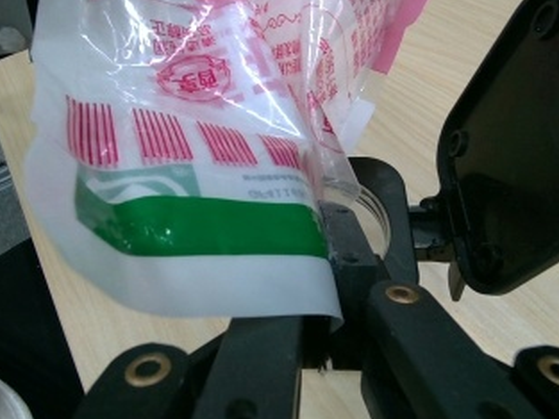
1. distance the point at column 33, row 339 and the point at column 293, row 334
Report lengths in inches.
12.4 in
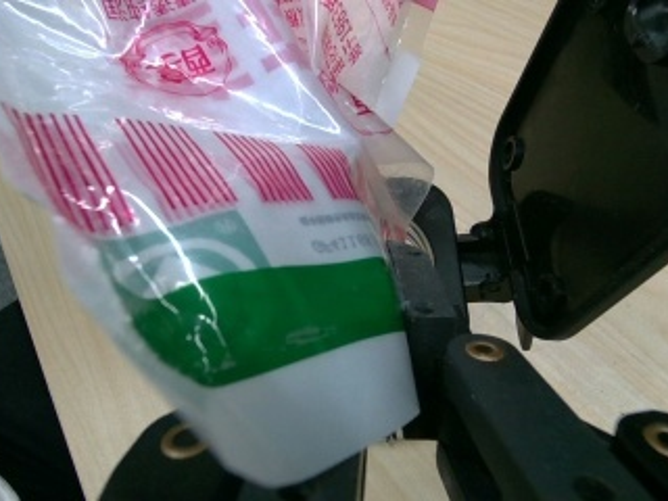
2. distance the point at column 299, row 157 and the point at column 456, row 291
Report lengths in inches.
3.0 in
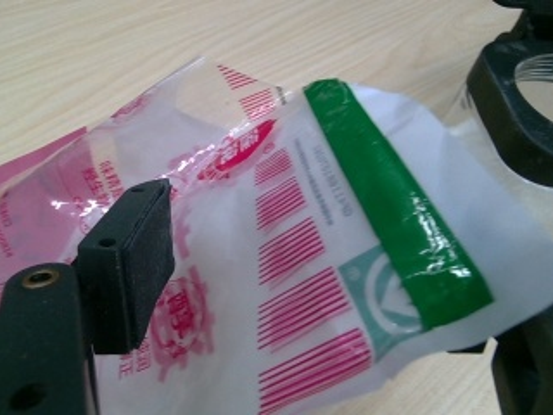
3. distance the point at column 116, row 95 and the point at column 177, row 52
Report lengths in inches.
2.5 in
